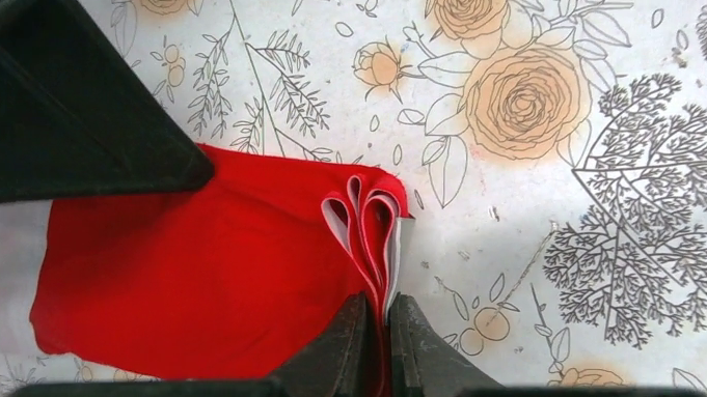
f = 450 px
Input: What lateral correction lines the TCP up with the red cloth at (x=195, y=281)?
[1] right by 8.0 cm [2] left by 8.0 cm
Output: [2]
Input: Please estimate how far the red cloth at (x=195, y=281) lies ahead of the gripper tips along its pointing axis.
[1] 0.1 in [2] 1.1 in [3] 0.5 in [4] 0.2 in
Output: [2]
